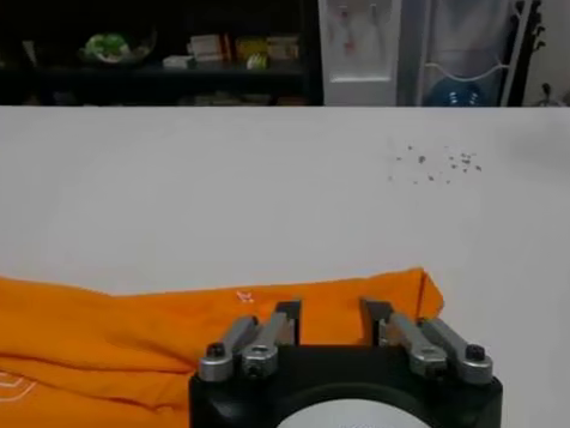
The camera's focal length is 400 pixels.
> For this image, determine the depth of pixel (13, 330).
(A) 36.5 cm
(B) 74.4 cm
A
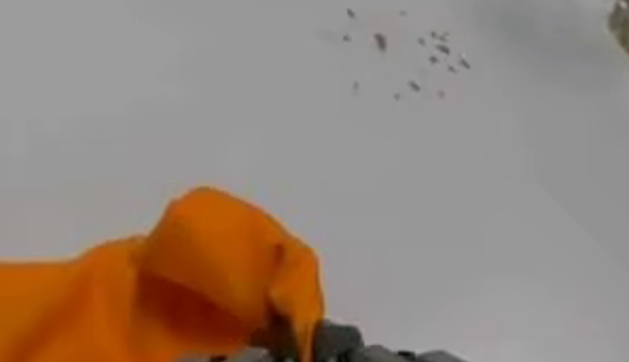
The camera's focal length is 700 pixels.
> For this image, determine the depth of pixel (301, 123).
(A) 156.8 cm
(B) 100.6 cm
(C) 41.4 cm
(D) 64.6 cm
C
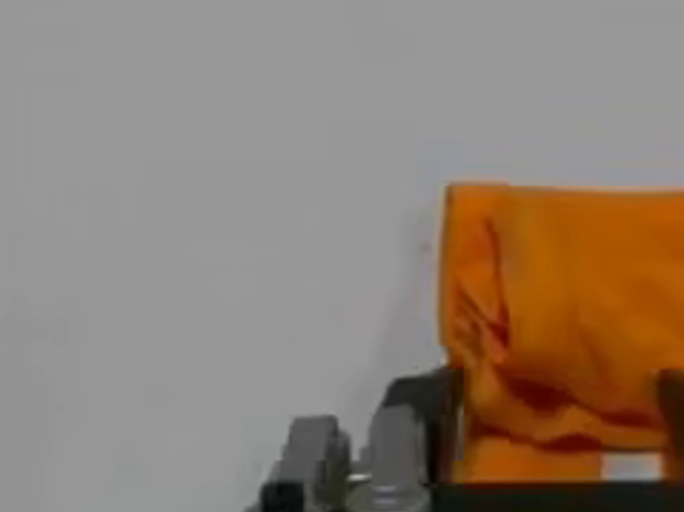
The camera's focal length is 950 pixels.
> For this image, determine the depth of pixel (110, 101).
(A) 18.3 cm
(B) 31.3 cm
B
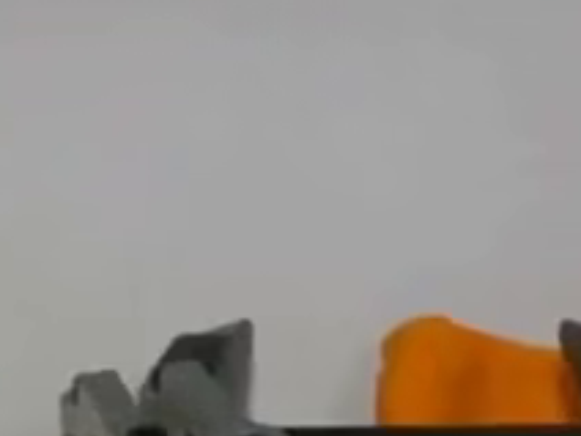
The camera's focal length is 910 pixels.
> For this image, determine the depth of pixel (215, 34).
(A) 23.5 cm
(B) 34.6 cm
B
